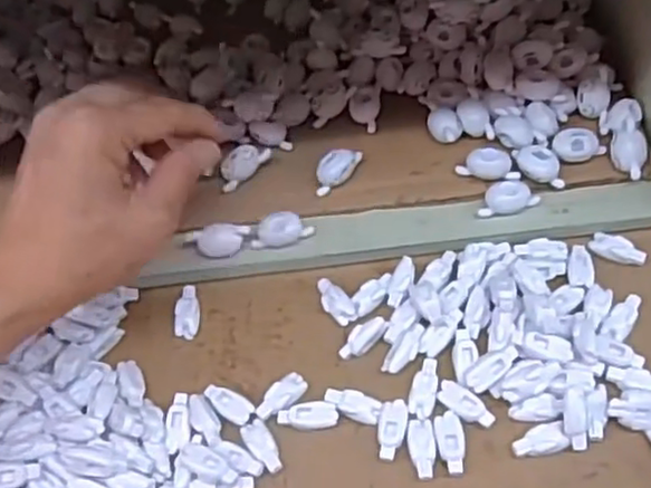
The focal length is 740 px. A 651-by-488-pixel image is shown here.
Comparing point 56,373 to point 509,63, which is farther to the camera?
point 509,63

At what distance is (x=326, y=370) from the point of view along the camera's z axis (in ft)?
1.251

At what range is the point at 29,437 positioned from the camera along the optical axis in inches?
13.66

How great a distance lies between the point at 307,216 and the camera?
1.367ft

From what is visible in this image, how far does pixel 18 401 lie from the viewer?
1.161ft

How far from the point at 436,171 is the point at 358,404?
0.473 ft

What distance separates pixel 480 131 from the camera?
427 millimetres

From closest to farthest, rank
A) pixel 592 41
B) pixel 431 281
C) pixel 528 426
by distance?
1. pixel 528 426
2. pixel 431 281
3. pixel 592 41

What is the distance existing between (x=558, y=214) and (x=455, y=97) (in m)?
0.092

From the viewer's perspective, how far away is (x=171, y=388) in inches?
14.98

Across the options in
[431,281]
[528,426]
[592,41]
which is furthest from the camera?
[592,41]

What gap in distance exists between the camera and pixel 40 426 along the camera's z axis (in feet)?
1.155

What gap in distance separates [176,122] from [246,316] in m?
0.115

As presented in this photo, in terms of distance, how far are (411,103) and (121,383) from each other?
9.14 inches

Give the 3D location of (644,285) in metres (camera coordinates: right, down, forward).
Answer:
(0.167, 0.021, 0.388)

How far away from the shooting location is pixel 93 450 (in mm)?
340

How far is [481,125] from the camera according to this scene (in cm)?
42.7

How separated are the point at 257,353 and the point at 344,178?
0.360ft

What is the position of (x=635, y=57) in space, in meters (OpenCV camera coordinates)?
(0.180, -0.108, 0.430)

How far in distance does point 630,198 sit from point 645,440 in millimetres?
134

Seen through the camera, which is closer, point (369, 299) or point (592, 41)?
point (369, 299)

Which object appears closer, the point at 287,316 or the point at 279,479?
the point at 279,479

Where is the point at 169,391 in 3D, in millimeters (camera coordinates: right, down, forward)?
(-79, 75, 380)
